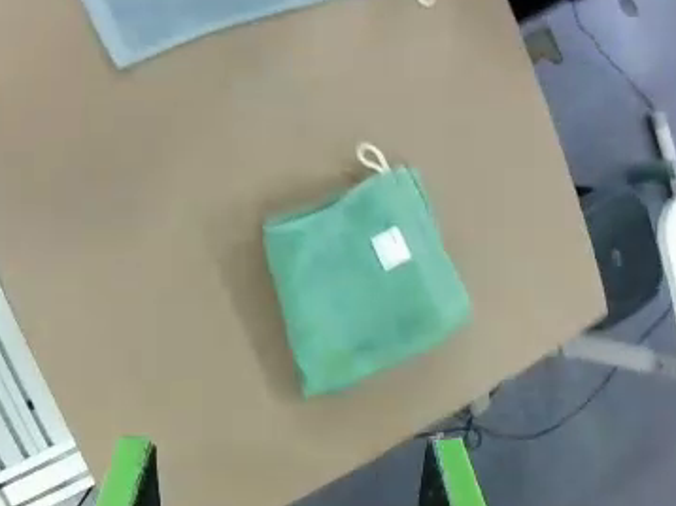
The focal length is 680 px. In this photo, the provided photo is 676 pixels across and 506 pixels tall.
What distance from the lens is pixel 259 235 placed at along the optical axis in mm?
620

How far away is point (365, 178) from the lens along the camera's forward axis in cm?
66.2

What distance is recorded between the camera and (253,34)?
61.6 centimetres

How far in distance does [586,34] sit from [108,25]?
175.4 centimetres

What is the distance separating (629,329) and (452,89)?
1.515 metres

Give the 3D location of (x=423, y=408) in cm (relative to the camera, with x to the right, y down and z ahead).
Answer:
(9.0, 16.0, 69.0)

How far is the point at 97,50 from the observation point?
0.559 meters

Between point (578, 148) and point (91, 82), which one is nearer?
point (91, 82)

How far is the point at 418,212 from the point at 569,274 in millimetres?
231

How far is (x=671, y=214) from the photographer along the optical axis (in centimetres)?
85.3

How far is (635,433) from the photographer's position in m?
2.047

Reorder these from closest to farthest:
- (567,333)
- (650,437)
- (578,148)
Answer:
(567,333)
(578,148)
(650,437)

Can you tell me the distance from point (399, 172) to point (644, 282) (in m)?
1.066

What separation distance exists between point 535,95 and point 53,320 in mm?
561

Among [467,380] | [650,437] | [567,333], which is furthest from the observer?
[650,437]

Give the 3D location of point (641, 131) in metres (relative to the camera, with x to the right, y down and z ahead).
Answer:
(0.976, -0.392, 2.034)

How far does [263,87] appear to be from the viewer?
0.620 meters

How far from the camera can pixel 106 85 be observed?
563 millimetres

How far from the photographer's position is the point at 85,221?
0.557 m

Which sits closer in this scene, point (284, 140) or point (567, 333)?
point (284, 140)

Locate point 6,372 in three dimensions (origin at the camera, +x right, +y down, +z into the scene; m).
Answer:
(-0.347, 0.125, 0.652)

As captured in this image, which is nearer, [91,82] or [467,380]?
[91,82]

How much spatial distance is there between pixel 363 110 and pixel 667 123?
1.820m
